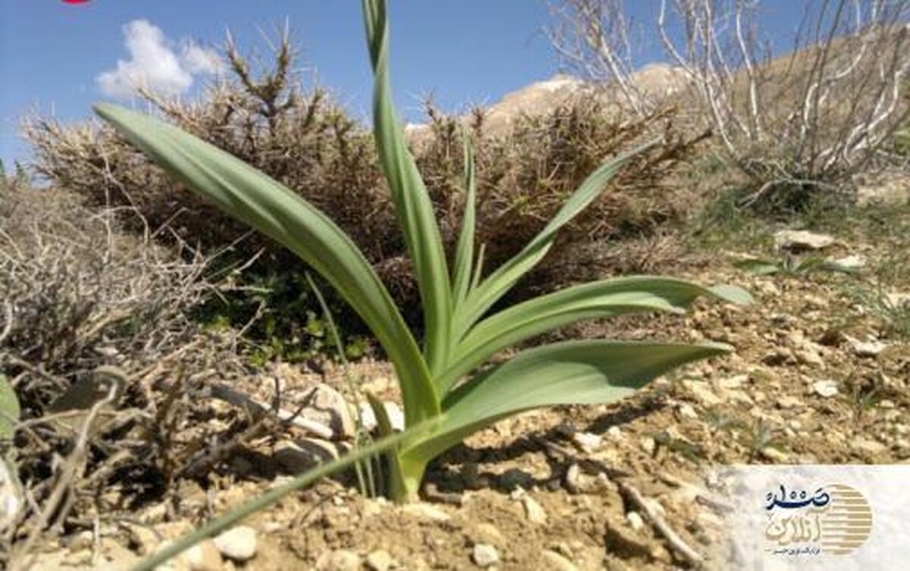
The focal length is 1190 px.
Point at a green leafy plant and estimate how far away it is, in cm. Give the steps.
Location: (792, 266)
Edge pixels: (733, 265), (857, 269)
Span in the image = √((857 − 733)² + (269 − 265)²) = 124 px
Physical span ≈ 26.4 cm
Distance = focal length × physical span ÷ span in the image = 1190 × 26.4 ÷ 124 = 253.4 cm
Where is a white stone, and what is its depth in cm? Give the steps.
Location: (801, 240)
Edge pixels: (774, 239), (833, 241)
Span in the image = √((833 − 774)² + (241 − 239)²) = 59 px
Physical span ≈ 14.1 cm
Distance = focal length × physical span ÷ span in the image = 1190 × 14.1 ÷ 59 = 284.4 cm
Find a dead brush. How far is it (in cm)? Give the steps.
Location: (355, 181)
Edge pixels: (36, 154), (687, 190)
Span in the image = √((687 − 36)² + (190 − 154)²) = 652 px
Physical span ≈ 120.2 cm
Distance = focal length × physical span ÷ span in the image = 1190 × 120.2 ÷ 652 = 219.4 cm
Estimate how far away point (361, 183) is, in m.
2.13
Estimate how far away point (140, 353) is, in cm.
176.1
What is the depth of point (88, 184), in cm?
221.5
